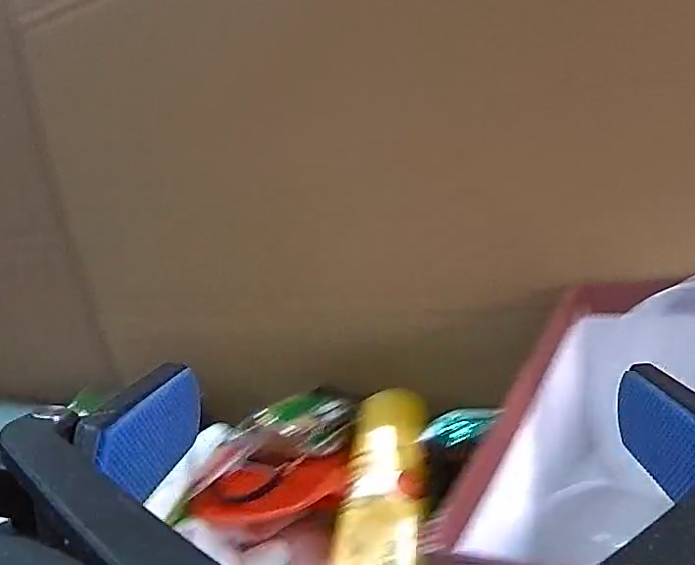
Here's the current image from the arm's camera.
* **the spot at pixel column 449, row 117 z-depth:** 32.4 centimeters
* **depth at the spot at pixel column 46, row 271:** 51.6 centimeters
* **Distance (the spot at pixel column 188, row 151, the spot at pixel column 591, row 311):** 23.7 centimeters
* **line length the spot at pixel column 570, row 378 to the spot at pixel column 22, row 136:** 39.7 centimeters
